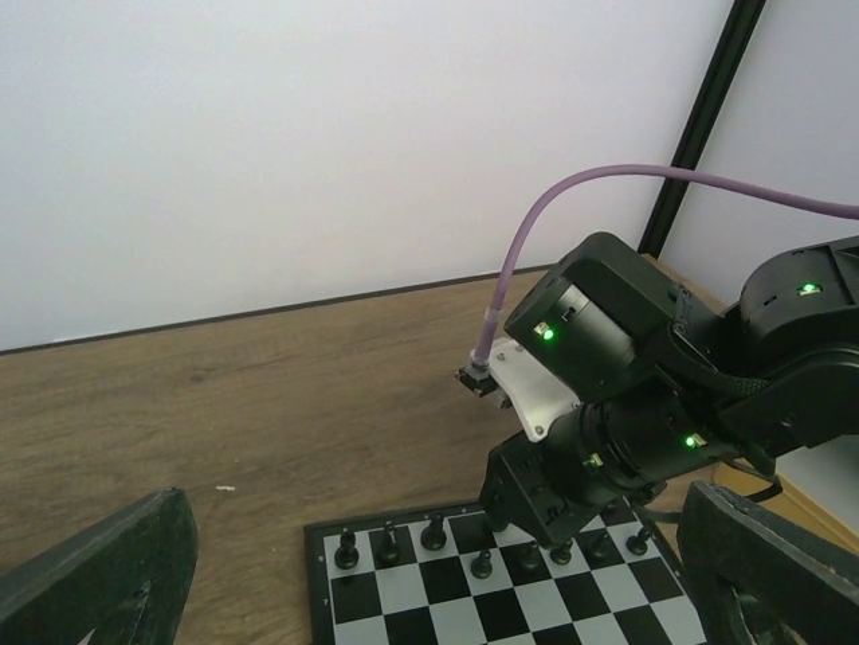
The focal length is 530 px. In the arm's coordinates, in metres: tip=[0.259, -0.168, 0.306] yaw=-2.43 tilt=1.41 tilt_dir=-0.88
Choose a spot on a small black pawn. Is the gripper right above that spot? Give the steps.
Small black pawn: at (481, 565)
Where the gripper would land: below the image
Error right in the image ≈ 0.065 m
Error up in the image ≈ 0.158 m
Image right, in the arm's axes = (cos(yaw), sin(yaw)) = (cos(-2.43), sin(-2.43)) = (-0.757, -0.653)
Image up, in the arm's axes = (-sin(yaw), cos(yaw)) = (0.653, -0.757)
Move = error right * image right + error up * image up = 0.065 * (-0.757, -0.653) + 0.158 * (0.653, -0.757) = (0.054, -0.162) m
Target = tip + move = (0.259, -0.168) + (0.054, -0.162) = (0.313, -0.330) m
Length of the move = sqrt(0.054^2 + (-0.162)^2) = 0.171 m
Lined up (within 0.02 m)? 0.171 >= 0.02, so no
